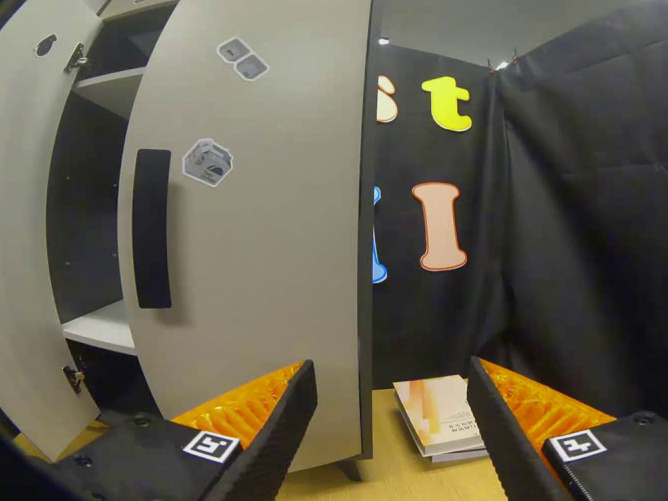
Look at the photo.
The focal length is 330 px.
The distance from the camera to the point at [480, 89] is 1014 mm.
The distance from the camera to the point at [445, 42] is 1118 mm.
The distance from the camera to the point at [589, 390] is 606 mm.
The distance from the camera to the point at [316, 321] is 361 mm.
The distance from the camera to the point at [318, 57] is 320 mm.
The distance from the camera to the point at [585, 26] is 510 mm.
